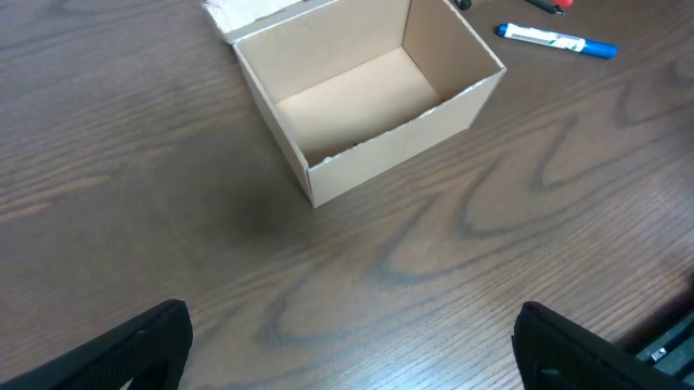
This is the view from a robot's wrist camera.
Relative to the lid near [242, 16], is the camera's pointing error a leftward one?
no
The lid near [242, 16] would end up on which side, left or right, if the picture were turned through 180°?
right
